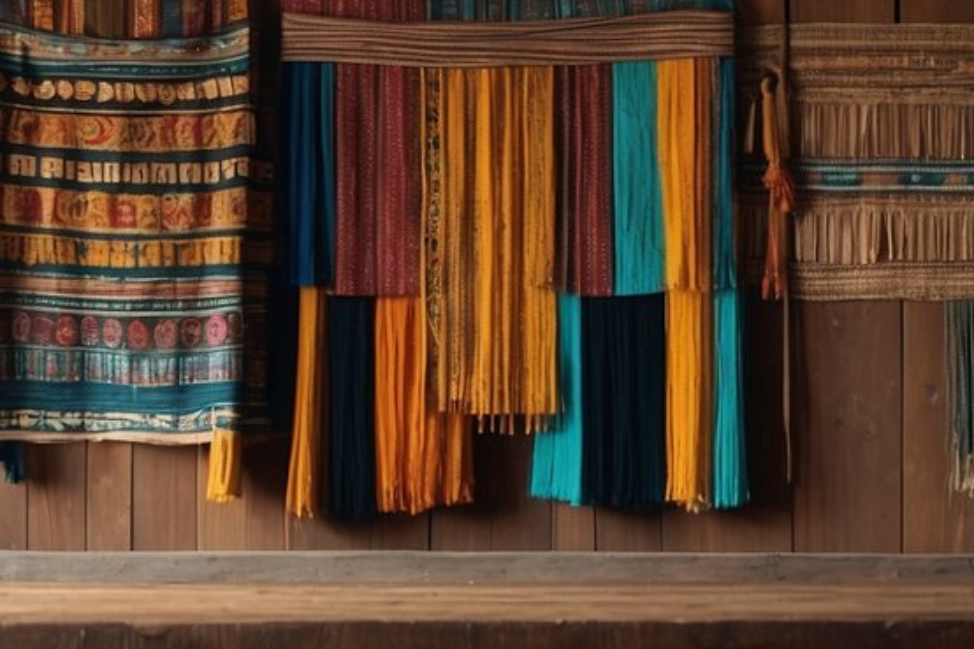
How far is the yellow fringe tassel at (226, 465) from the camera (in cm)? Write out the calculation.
Opposite edges: (226, 429), (221, 503)
Actual span ~ 17.8 cm
Apparent span = sqrt((226 - 221)**2 + (503 - 429)**2) = 74 px
Focal length ~ 1690 px
Distance from the camera = focal length * actual span / apparent span = 1690 * 17.8 / 74 = 406.5 cm
